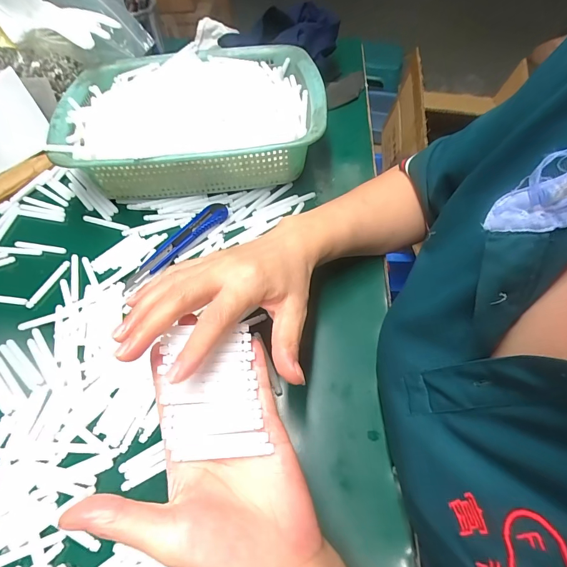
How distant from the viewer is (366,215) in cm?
32.4

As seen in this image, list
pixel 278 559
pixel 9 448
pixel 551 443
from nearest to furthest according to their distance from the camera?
pixel 551 443
pixel 278 559
pixel 9 448

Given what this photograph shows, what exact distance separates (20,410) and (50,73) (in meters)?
0.397

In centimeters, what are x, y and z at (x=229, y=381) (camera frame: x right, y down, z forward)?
(-3.5, 6.4, 23.3)

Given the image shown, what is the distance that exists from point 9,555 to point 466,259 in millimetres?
364

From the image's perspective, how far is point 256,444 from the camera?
0.216 metres

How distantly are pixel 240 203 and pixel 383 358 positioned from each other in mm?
247

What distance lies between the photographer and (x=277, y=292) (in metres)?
0.248

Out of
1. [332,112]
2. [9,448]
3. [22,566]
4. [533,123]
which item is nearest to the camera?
[533,123]

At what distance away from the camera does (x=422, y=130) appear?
579 mm

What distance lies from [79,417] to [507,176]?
1.174 ft

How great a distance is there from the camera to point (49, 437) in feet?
0.917

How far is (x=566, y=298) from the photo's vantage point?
17.4 centimetres

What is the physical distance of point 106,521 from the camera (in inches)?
6.64

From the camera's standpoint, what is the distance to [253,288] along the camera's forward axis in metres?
0.234

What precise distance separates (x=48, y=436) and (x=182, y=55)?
462 mm

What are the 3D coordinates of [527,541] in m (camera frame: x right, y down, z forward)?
(0.106, 0.112, 0.155)

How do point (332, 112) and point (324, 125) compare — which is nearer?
point (324, 125)

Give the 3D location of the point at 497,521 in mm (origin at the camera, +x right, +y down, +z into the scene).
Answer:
(101, 112, 167)

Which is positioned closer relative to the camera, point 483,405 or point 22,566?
point 483,405

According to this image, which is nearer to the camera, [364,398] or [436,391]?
[436,391]

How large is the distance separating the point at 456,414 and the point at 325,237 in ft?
0.525

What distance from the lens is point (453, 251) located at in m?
0.247
